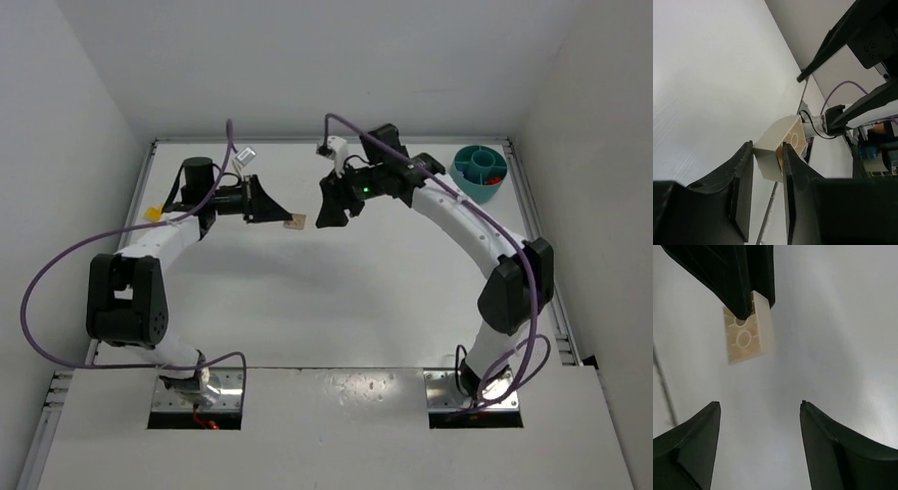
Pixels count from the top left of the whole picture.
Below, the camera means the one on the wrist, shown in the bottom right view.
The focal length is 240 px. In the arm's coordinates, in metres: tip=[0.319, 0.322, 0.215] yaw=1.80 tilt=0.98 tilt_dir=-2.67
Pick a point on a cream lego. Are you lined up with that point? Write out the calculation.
Cream lego: pixel (745, 334)
Where the gripper would land if it went straight down: (812, 398)
Error right in the picture ≈ -0.013 m
Error up in the picture ≈ 0.049 m
Picture right, in the arm's axes = (cos(yaw), sin(yaw)) = (cos(1.80), sin(1.80)) = (-0.227, 0.974)
Picture up, in the arm's axes = (-sin(yaw), cos(yaw)) = (-0.974, -0.227)
Move = error right × picture right + error up × picture up = -0.013 × (-0.227, 0.974) + 0.049 × (-0.974, -0.227) = (-0.045, -0.024) m
Goal = tip + move = (0.319, 0.322) + (-0.045, -0.024) = (0.274, 0.298) m
Distance to move = √((-0.045)² + (-0.024)²) = 0.051 m
Lined up (within 0.02 m)? 0.051 ≥ 0.02, so no
